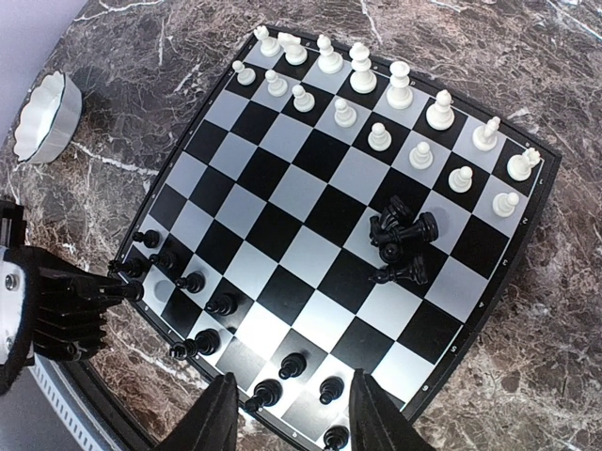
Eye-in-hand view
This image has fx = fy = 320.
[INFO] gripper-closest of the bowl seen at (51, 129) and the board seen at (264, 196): the board
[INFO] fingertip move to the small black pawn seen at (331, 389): right 2.5 cm; down 9.4 cm; forward 6.7 cm
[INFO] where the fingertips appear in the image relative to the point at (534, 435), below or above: above
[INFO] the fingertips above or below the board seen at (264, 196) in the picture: below
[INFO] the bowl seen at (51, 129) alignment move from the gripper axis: left 29.7 cm; up 6.2 cm
